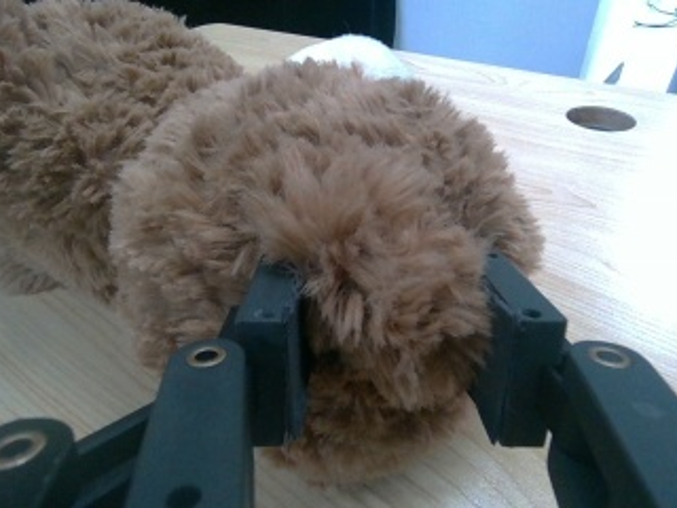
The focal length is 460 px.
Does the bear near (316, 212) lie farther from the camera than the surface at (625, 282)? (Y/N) N
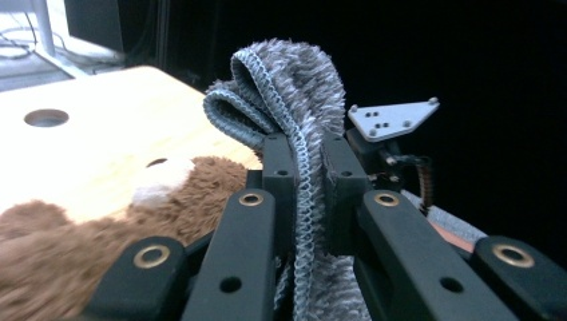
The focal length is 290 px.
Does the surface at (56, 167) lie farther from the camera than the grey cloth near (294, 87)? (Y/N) Y
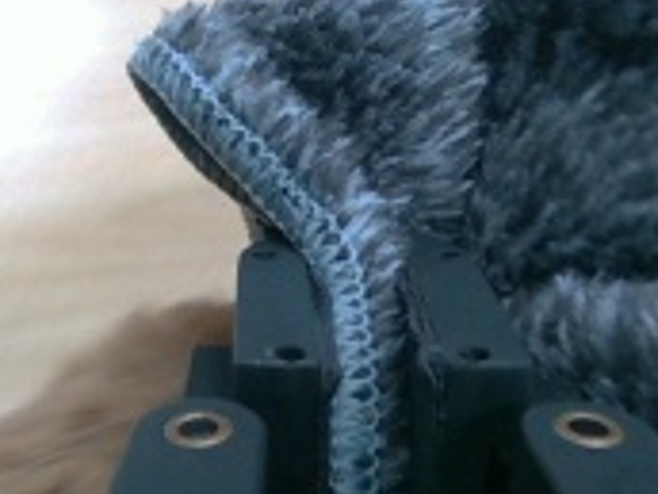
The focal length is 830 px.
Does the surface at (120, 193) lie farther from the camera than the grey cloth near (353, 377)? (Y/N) Y
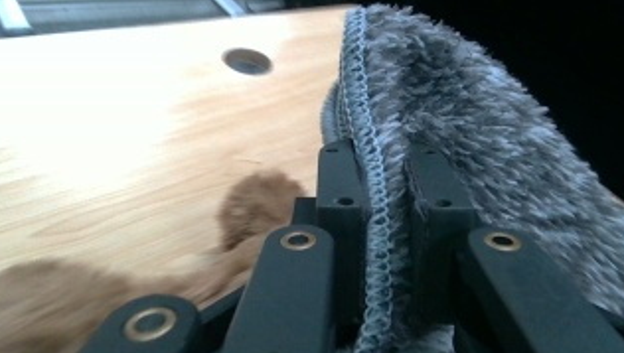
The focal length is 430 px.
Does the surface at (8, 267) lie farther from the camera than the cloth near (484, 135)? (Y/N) Y
